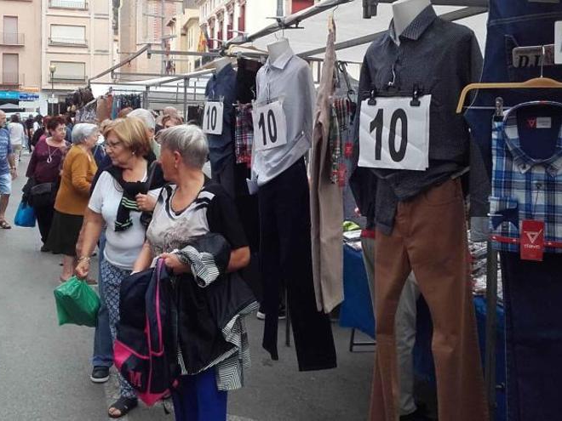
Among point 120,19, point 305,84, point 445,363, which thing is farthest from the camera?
point 120,19

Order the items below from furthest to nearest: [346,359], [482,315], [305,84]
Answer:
[346,359] > [305,84] > [482,315]

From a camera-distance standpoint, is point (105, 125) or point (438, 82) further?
point (105, 125)

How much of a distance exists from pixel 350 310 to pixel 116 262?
1.67 meters

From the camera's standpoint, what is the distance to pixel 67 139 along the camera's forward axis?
44.4ft

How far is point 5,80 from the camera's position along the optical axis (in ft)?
223

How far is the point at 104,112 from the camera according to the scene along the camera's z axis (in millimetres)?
10637

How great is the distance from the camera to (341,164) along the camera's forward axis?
13.8 ft

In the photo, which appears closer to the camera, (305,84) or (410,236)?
(410,236)

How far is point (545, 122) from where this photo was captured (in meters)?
2.67

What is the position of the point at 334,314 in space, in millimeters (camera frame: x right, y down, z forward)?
(458, 894, 6834)

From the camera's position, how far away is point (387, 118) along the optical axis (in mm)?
3473

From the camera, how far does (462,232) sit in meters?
3.31

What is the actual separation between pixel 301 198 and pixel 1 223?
30.3 feet

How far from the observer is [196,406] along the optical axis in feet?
11.9

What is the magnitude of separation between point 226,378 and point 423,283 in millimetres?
979

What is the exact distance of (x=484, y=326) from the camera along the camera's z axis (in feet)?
12.9

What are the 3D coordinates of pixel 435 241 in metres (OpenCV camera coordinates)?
(0.63, 0.13, 3.27)

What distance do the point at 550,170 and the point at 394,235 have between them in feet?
2.96

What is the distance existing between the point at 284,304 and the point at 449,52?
153 inches

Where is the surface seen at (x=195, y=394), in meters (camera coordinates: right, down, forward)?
(-0.39, 0.84, 3.60)

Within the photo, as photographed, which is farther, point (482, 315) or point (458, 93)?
point (482, 315)

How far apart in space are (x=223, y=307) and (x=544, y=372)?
4.59 ft
